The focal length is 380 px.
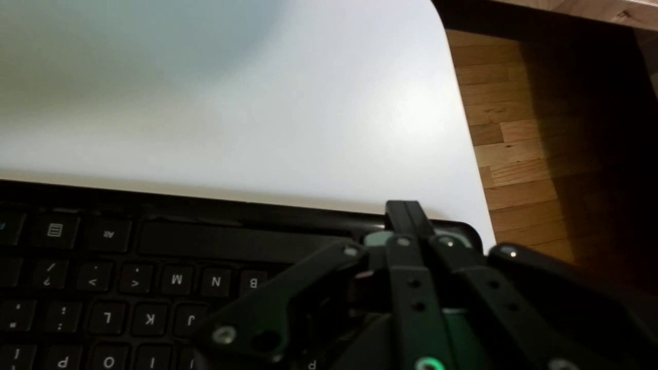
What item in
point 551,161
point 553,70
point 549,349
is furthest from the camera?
point 553,70

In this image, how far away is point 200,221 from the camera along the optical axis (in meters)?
0.202

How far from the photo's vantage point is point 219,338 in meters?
0.084

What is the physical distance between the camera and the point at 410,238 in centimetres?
13.1

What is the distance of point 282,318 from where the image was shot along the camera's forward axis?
0.302 ft

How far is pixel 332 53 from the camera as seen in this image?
25.5cm

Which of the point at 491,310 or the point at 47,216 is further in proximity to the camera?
the point at 47,216

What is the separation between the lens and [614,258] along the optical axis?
108.8 cm

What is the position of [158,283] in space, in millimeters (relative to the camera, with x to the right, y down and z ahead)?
(-87, 49, 189)

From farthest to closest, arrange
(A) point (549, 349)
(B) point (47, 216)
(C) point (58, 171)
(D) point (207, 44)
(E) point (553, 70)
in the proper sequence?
(E) point (553, 70), (D) point (207, 44), (C) point (58, 171), (B) point (47, 216), (A) point (549, 349)

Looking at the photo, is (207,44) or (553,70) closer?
(207,44)

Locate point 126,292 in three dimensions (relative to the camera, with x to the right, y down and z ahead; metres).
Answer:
(-0.100, 0.052, 0.184)

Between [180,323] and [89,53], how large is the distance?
0.164 meters

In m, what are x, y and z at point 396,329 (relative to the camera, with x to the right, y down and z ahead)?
(0.014, 0.030, 0.080)

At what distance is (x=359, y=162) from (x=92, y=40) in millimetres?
176

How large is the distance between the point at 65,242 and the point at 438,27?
26.8 cm

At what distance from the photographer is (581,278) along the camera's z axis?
106 mm

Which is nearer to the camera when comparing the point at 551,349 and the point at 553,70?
the point at 551,349

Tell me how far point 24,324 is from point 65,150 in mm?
91

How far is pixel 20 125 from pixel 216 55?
11.3 cm

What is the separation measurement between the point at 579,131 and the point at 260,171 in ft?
4.027

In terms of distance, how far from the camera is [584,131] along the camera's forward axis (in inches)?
45.42

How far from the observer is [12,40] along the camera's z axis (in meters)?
0.214
